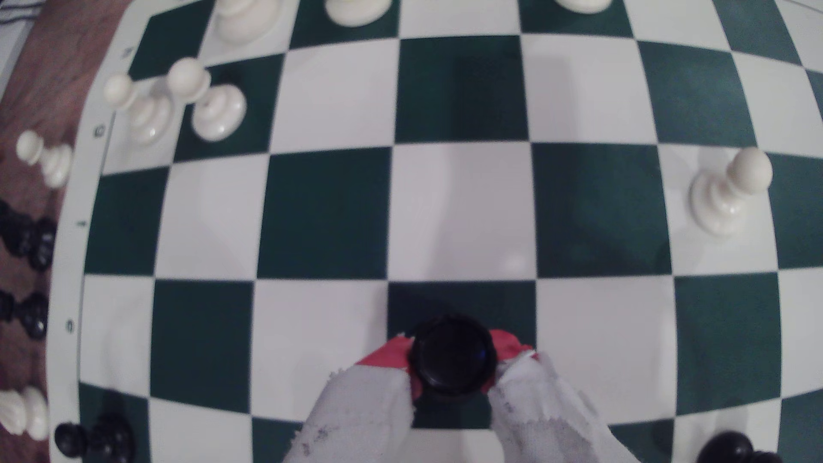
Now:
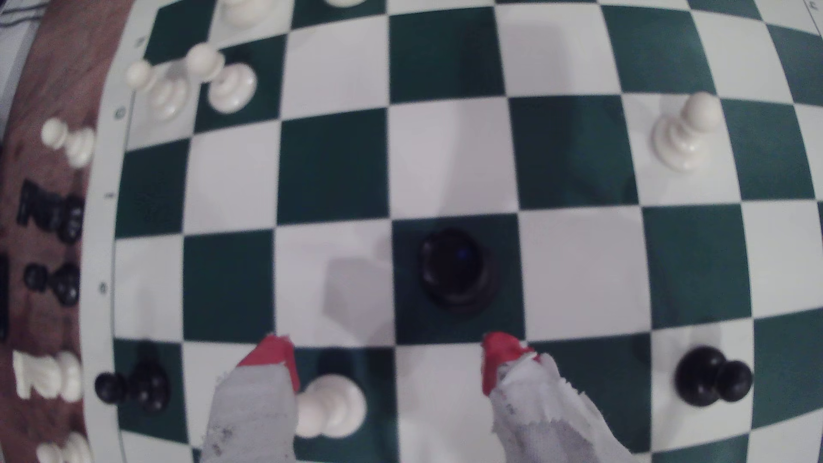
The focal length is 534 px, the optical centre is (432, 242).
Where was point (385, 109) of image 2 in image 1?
[389, 149]
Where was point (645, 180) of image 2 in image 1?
[680, 245]
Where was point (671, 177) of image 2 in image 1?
[707, 242]
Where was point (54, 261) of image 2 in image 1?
[24, 289]
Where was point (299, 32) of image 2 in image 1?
[298, 53]
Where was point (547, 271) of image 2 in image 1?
[566, 349]
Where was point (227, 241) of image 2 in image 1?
[201, 290]
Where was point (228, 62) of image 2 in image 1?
[214, 82]
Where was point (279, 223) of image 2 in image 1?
[260, 275]
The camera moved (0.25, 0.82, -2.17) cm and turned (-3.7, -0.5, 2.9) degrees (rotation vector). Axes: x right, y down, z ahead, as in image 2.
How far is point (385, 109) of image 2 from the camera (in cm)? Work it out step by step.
Match in image 1: (389, 149)
Lens distortion: small
Corrected for the turn = (389, 149) rotated by (3.7, 0.5, -2.9) degrees = (388, 115)
Parallax in y = 115 - 109 = 6 px, too small to triangulate
Depth ~ 16.3 cm
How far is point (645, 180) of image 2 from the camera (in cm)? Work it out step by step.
Match in image 1: (680, 245)
Lens distortion: too large to triangulate
Depth ~ 14.8 cm
